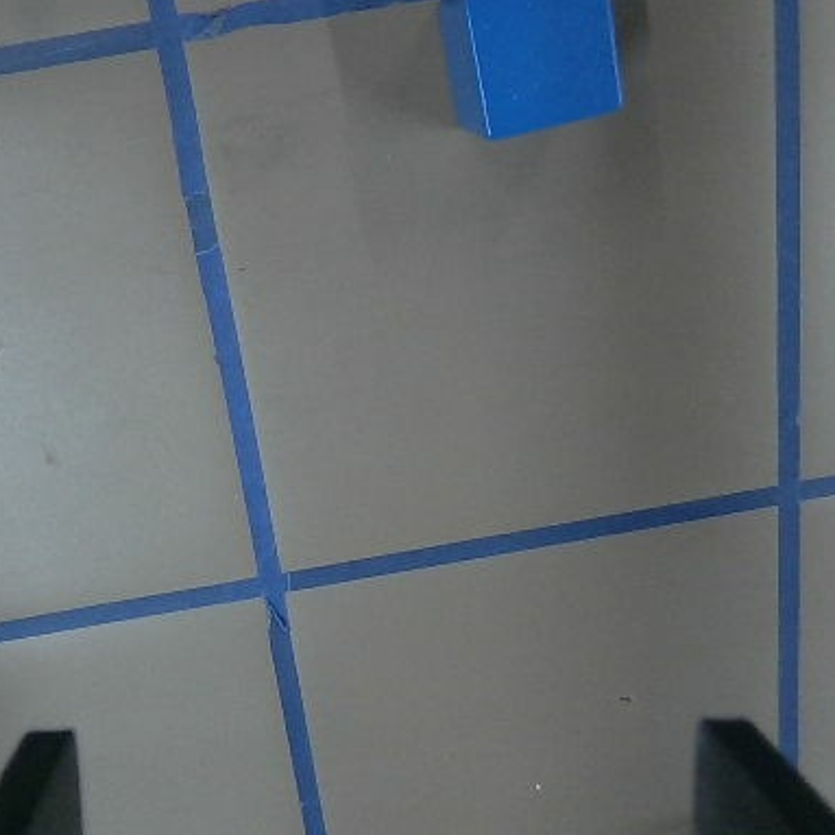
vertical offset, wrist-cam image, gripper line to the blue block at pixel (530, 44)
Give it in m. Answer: up by 0.15 m
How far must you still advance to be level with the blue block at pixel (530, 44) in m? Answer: 0.20 m
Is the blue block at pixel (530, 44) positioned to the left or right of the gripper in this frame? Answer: right
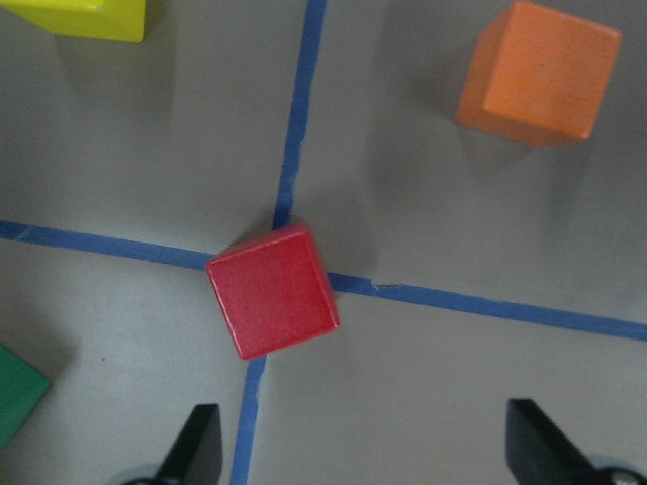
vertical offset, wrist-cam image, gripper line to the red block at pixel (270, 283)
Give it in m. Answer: up by 0.03 m
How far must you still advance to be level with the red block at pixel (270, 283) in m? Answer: 0.06 m
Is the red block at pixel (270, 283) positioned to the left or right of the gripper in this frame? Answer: left
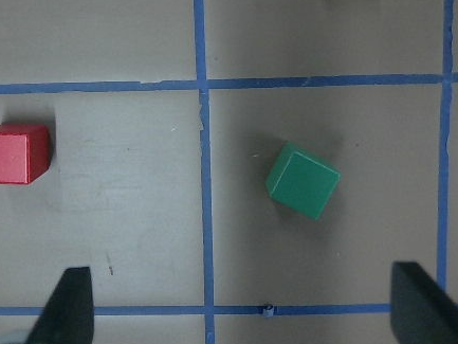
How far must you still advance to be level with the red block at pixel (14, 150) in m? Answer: 0.29 m
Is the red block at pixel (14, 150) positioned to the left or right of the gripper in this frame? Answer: left
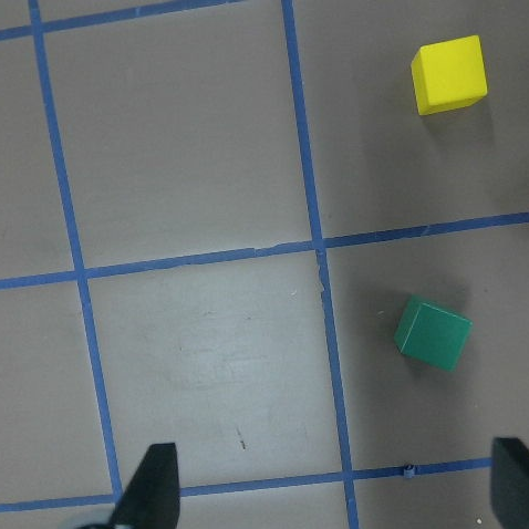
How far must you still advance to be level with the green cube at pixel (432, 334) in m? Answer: 0.29 m
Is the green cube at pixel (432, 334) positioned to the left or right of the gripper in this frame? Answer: right
